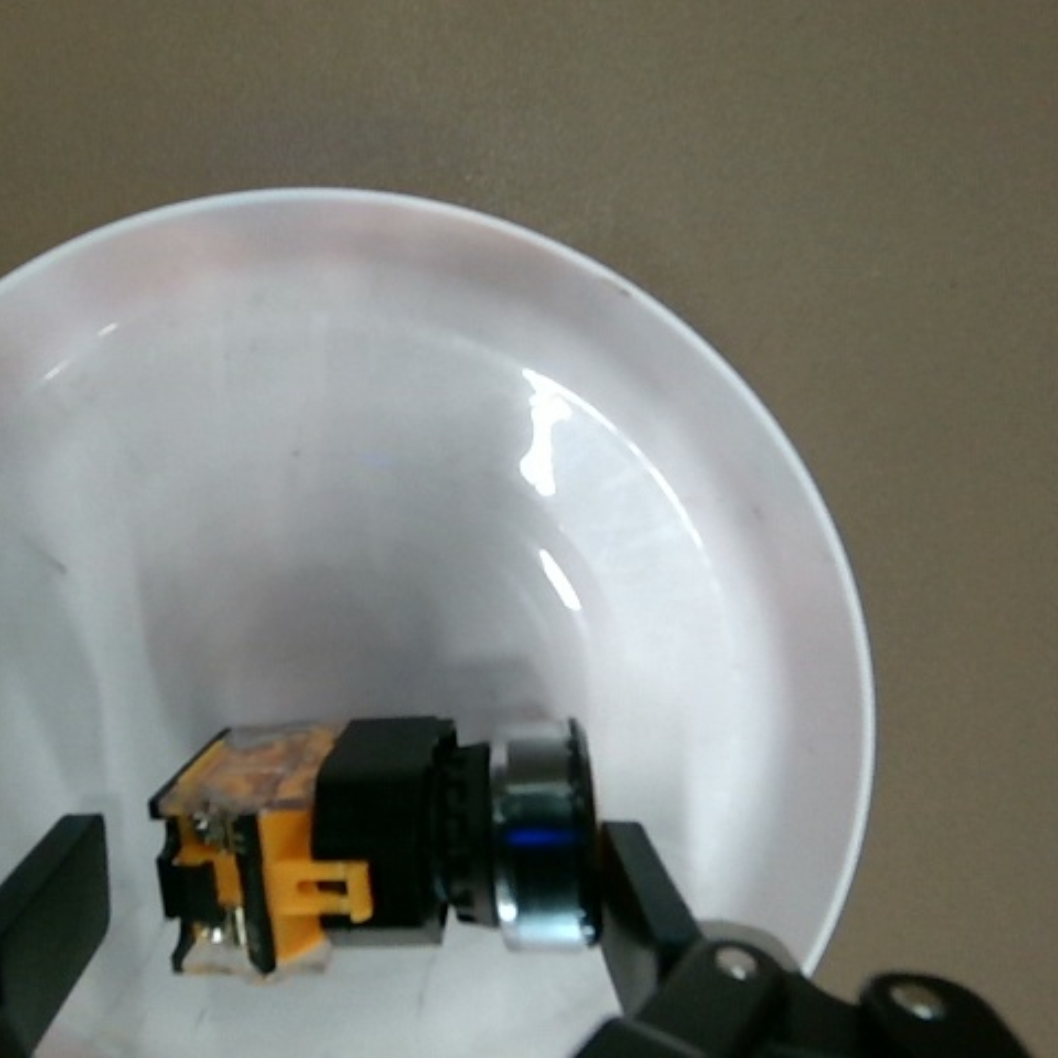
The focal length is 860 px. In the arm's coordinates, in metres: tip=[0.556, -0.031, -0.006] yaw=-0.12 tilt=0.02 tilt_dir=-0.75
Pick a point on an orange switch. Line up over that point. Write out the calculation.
Orange switch: at (371, 847)
Going straight down, the gripper lands at: (361, 842)
Gap right in the image ≈ 0.004 m
Gap up in the image ≈ 0.020 m
Image right, in the arm's axes = (cos(yaw), sin(yaw)) = (cos(-0.12), sin(-0.12)) = (0.993, -0.120)
Image up, in the arm's axes = (-sin(yaw), cos(yaw)) = (0.120, 0.993)
Move = gap right * image right + gap up * image up = 0.004 * (0.993, -0.120) + 0.020 * (0.120, 0.993) = (0.006, 0.019) m
Goal = tip + move = (0.556, -0.031) + (0.006, 0.019) = (0.562, -0.012) m
Length of the move = sqrt(0.006^2 + 0.019^2) = 0.01992 m
Lined up before moving (within 0.02 m)? 0.01992 < 0.02, so yes
